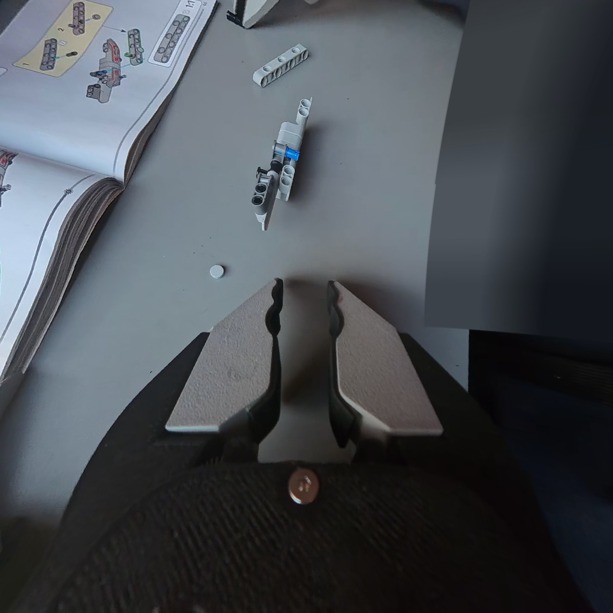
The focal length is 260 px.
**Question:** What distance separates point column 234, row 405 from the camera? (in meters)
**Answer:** 0.069m.

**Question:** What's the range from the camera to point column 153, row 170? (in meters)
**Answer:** 0.171m.

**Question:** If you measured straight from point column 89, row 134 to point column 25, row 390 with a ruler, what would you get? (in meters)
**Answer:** 0.155m.

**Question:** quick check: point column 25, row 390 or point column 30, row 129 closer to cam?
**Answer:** Point column 25, row 390.

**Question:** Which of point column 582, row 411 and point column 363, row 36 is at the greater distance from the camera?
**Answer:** Point column 363, row 36.

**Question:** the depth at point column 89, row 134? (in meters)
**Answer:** 0.163m.

